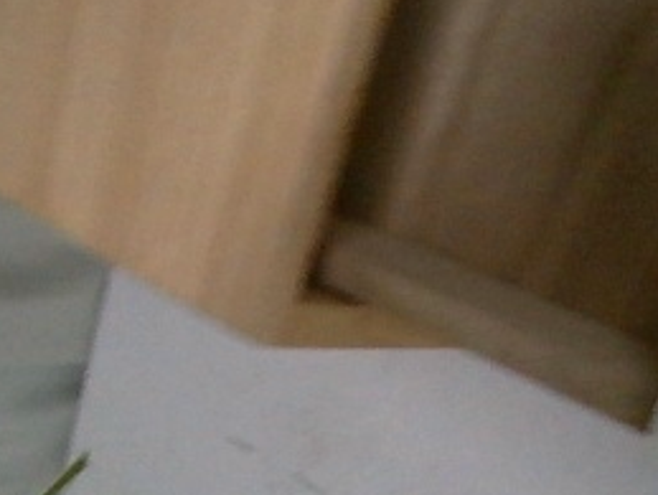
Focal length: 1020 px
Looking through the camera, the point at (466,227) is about 28.0 cm away.
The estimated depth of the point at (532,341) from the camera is 20.8 cm.
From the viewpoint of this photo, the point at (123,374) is 57.6 cm away.
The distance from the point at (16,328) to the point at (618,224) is 38.9 cm.
